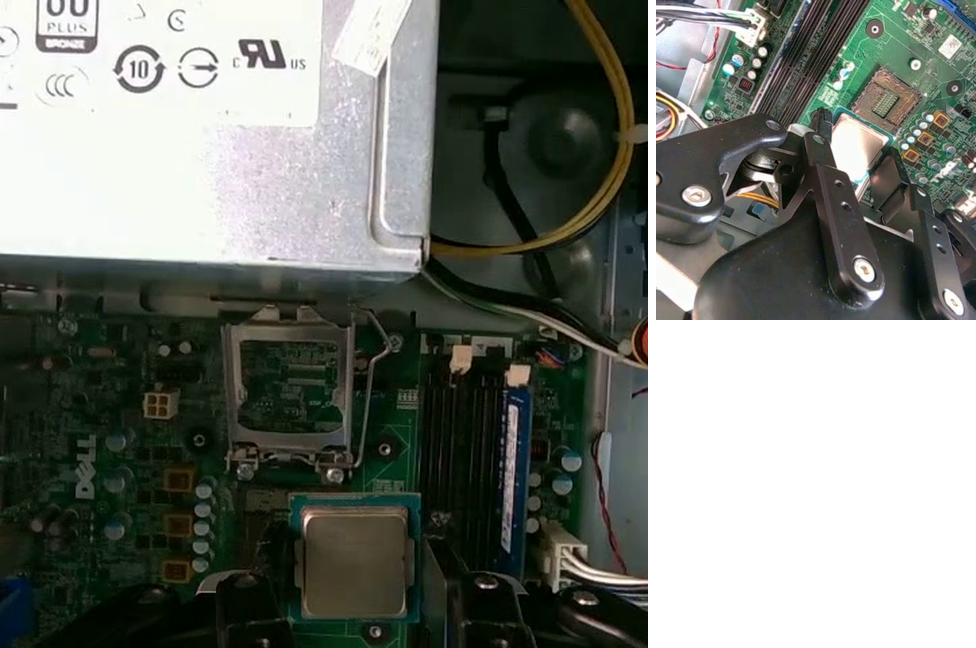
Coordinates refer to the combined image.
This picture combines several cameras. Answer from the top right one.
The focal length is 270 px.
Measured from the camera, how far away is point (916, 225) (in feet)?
0.322

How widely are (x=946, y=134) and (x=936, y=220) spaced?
0.133m

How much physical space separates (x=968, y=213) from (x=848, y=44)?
18.8 cm

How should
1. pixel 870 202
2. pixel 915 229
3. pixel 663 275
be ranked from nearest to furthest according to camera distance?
pixel 663 275, pixel 915 229, pixel 870 202

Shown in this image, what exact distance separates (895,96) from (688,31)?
6.28 inches

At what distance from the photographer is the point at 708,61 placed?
0.657ft

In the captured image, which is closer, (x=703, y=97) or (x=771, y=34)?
(x=771, y=34)

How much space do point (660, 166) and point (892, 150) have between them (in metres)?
0.117

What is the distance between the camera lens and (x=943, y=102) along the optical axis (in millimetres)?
197

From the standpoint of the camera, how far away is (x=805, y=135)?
0.115m

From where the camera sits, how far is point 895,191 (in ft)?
0.428

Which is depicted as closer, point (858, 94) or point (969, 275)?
point (969, 275)

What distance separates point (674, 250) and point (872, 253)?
4.9 cm

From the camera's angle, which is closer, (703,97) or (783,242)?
(783,242)

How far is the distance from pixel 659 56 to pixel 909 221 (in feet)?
0.698

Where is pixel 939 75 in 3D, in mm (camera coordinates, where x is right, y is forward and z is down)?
(91, 187, -62)

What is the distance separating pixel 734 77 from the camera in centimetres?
19.5

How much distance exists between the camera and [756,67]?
0.593 feet

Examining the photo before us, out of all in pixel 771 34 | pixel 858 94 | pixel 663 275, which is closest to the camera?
pixel 663 275

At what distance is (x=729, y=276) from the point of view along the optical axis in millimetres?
56

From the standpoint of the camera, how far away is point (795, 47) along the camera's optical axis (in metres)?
0.180

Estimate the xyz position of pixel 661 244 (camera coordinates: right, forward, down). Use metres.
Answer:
(-0.036, 0.065, 0.020)

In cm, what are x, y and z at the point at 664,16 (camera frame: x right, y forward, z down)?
(-7.3, 13.2, -7.0)
